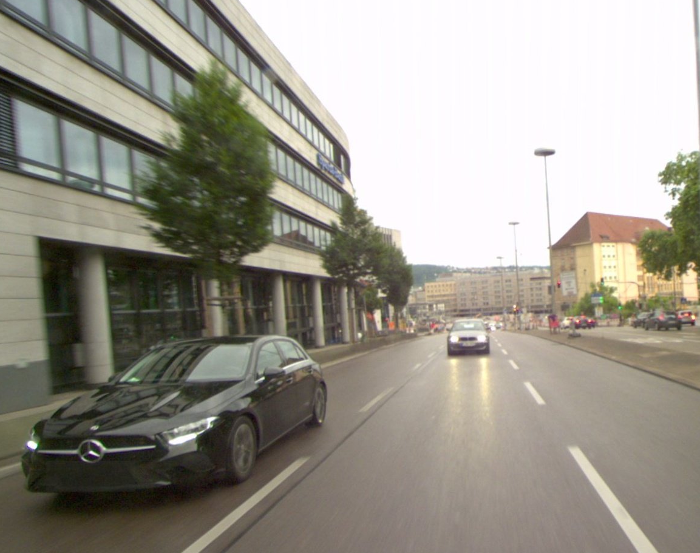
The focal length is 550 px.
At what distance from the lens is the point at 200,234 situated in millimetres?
13996

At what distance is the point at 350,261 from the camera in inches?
1106

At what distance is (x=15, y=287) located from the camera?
48.3 feet

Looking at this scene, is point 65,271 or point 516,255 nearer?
point 65,271

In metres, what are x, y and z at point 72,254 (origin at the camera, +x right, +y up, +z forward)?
(-7.69, 0.55, 18.69)

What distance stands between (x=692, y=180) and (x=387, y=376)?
3486 cm

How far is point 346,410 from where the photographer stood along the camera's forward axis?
1024cm

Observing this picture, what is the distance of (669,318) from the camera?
3339 cm

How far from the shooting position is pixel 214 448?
5380 millimetres

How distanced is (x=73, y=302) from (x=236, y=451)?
47.6 ft

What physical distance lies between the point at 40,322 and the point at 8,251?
1781 mm

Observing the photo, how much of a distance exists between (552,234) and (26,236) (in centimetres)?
2924

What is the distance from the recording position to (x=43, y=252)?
1746cm

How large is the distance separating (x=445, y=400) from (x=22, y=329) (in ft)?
33.0

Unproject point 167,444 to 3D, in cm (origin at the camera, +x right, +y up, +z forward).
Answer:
(-145, -144, 506)

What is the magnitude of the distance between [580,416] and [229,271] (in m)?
9.98

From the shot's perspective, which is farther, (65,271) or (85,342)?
(65,271)

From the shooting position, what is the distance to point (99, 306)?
18.1m

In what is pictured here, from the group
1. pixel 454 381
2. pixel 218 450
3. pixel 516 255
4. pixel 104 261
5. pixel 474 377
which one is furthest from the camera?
pixel 516 255

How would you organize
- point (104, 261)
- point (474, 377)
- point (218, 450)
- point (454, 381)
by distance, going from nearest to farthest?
1. point (218, 450)
2. point (454, 381)
3. point (474, 377)
4. point (104, 261)

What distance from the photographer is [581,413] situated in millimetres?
8126

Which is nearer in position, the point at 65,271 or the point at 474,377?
the point at 474,377

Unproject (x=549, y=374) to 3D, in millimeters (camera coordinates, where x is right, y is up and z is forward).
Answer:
(5107, -2475, 13071)
